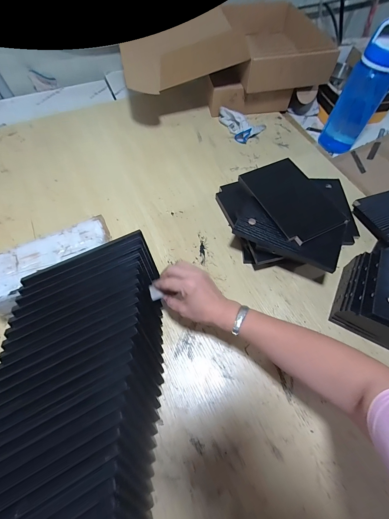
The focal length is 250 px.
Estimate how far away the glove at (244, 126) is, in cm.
73.0
